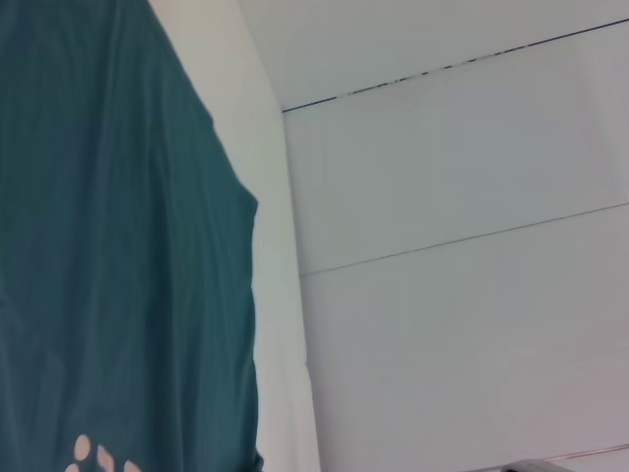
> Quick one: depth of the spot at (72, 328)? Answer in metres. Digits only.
0.371
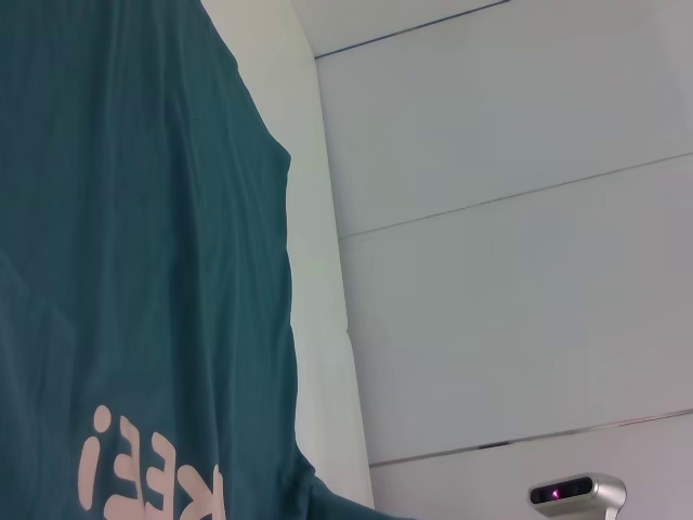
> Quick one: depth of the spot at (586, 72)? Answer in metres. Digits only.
1.099
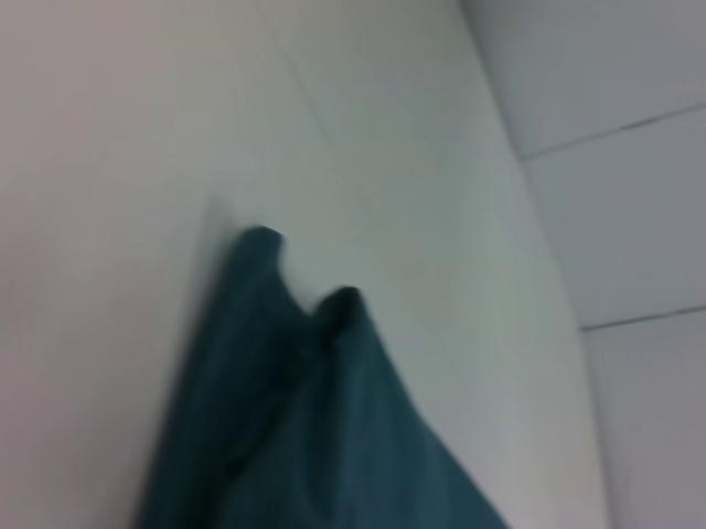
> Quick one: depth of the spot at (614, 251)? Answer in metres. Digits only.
1.088
